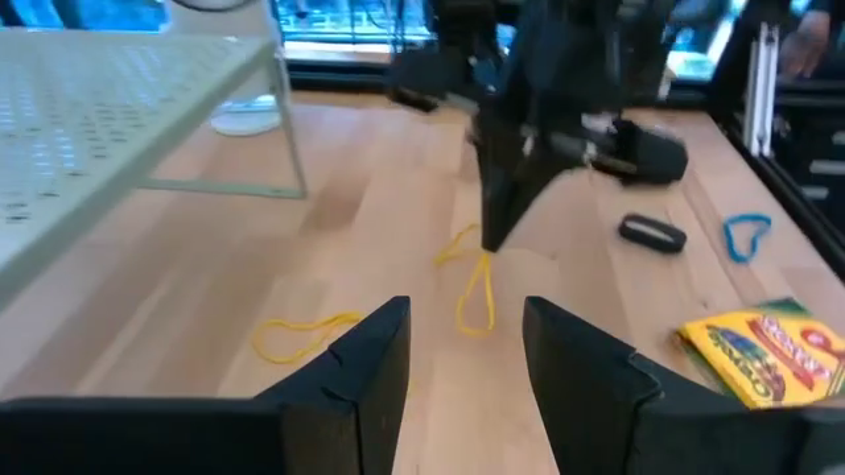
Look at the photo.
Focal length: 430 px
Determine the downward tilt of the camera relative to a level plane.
42°
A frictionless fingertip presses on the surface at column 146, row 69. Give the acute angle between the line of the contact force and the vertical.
1°
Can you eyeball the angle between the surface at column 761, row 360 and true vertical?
89°
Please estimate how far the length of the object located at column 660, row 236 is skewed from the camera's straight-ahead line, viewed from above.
51°
